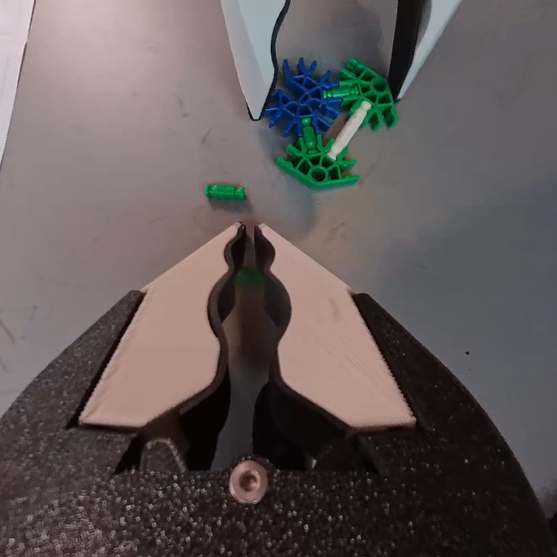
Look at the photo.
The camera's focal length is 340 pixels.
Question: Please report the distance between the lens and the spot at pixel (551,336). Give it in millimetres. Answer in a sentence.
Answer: The spot at pixel (551,336) sits 161 mm from the camera.

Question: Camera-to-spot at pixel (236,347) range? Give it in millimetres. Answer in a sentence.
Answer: The distance between the camera and the spot at pixel (236,347) comes out to 148 mm.

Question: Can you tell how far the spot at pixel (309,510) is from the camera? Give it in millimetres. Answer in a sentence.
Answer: The spot at pixel (309,510) appears at a camera distance of 51 mm.

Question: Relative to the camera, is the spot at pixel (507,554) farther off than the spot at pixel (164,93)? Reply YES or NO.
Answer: NO.

